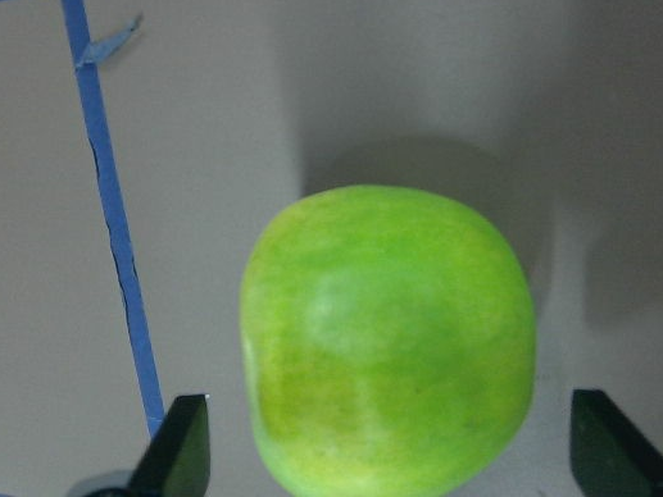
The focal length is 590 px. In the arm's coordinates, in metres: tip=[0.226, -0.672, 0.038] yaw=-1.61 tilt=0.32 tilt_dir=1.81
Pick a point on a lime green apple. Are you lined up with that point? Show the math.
Lime green apple: pixel (389, 320)
Spot straight below the gripper: (385, 405)
Gap right in the picture: about 0.008 m
Gap up in the picture: about 0.036 m
Picture right, in the arm's axes = (cos(yaw), sin(yaw)) = (cos(-1.61), sin(-1.61)) = (-0.039, -0.999)
Picture up, in the arm's axes = (-sin(yaw), cos(yaw)) = (0.999, -0.039)
Move = gap right * picture right + gap up * picture up = 0.008 * (-0.039, -0.999) + 0.036 * (0.999, -0.039) = (0.036, -0.009) m
New position = tip + move = (0.226, -0.672) + (0.036, -0.009) = (0.262, -0.681) m
Length of the move = sqrt(0.036^2 + (-0.009)^2) = 0.037 m
Lined up (within 0.02 m)? 0.037 >= 0.02, so no
